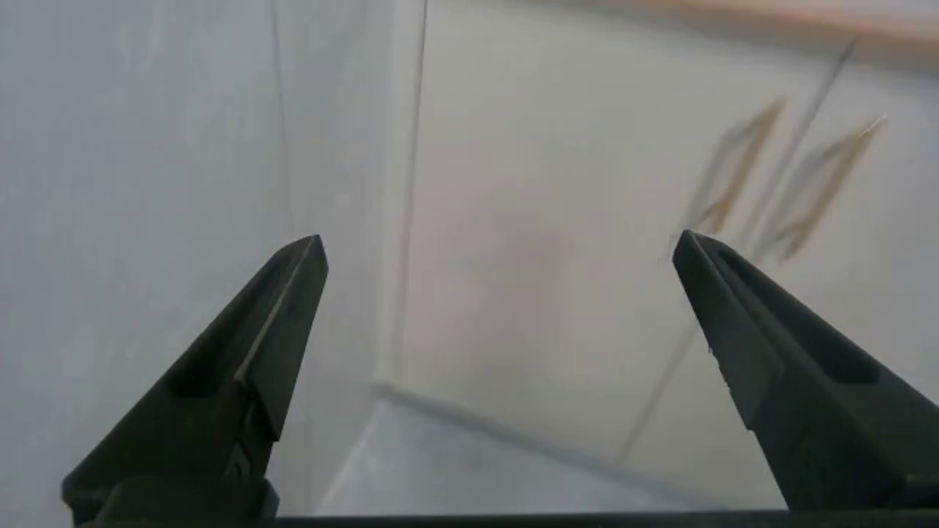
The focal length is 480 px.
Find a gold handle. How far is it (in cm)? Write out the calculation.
Position in the image: (856, 144)
Endpoints: (785, 250), (864, 127)
Apparent size = √((864 − 785)² + (250 − 127)²) = 146 px
Actual size ≈ 13.6 cm
Distance from the camera = focal length × actual size / apparent size = 480 × 13.6 / 146 = 44.7 cm
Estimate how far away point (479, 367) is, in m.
0.736
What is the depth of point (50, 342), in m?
0.267
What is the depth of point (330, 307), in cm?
56.8
